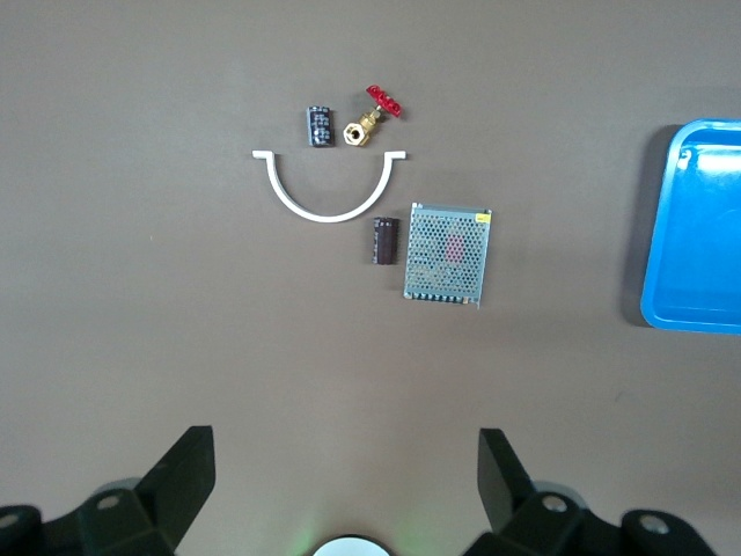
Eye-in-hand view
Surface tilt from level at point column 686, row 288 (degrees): 0
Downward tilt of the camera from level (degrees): 78
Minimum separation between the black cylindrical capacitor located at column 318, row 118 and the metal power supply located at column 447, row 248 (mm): 130
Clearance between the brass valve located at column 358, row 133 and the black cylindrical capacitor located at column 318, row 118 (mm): 20
